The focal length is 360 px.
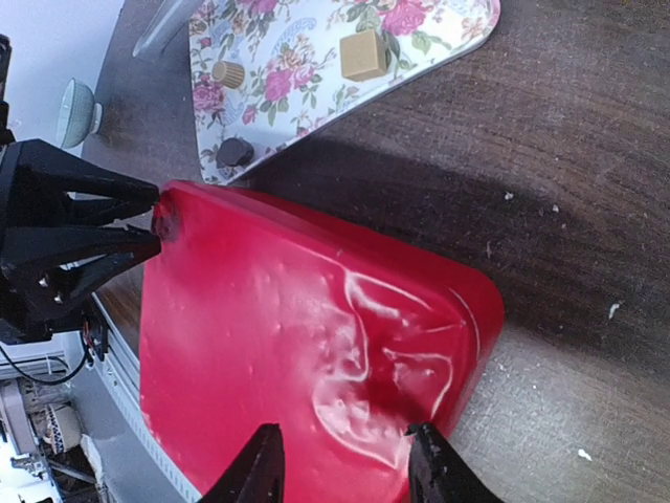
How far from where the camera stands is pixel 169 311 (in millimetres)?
179

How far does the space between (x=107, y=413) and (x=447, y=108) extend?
0.619m

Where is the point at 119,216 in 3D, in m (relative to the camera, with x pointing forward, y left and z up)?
(0.175, 0.125, 0.019)

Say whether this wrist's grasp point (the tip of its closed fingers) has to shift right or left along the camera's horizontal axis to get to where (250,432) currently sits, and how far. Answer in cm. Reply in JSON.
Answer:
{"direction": "left", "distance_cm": 4.1}

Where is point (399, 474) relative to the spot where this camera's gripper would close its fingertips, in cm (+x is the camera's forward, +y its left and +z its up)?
(0.6, -1.8, -1.8)

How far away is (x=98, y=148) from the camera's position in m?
0.433

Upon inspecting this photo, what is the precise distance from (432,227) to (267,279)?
79 millimetres

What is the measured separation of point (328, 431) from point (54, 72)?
692 millimetres

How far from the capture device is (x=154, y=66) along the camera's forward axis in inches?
12.98

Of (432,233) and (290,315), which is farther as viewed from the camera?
(432,233)

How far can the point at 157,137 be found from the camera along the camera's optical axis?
0.313 metres

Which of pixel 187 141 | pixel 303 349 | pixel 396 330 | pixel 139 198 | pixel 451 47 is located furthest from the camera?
pixel 187 141

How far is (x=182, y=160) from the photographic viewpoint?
282 mm

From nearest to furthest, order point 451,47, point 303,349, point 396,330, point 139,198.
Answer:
point 396,330
point 303,349
point 451,47
point 139,198

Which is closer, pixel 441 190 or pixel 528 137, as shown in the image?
pixel 528 137

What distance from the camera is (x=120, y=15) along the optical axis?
440mm

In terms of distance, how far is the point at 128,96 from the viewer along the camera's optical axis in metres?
0.370

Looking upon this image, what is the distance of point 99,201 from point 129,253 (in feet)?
0.148

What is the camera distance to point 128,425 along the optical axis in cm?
39.3

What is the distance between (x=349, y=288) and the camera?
0.110 metres

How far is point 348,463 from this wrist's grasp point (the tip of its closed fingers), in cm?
2.7

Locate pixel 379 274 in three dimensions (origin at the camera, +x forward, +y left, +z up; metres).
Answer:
(0.105, -0.012, -0.007)

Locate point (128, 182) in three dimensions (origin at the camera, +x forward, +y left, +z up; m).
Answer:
(0.157, 0.108, 0.034)

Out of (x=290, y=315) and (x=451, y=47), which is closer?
(x=290, y=315)

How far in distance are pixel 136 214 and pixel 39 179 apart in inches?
2.43

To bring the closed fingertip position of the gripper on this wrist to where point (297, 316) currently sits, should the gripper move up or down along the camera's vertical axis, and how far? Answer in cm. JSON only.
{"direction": "up", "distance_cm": 3.1}
